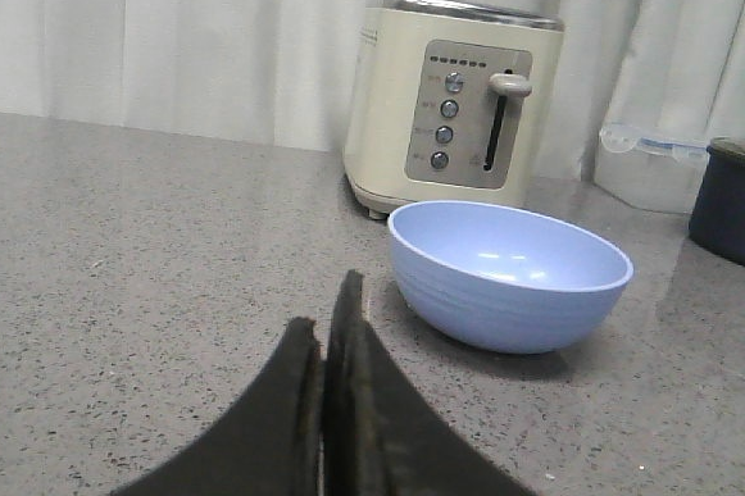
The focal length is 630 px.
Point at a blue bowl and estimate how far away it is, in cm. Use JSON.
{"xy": [546, 295], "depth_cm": 29.3}
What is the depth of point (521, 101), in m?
0.481
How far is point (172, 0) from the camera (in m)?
0.708
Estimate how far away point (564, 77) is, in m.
0.742
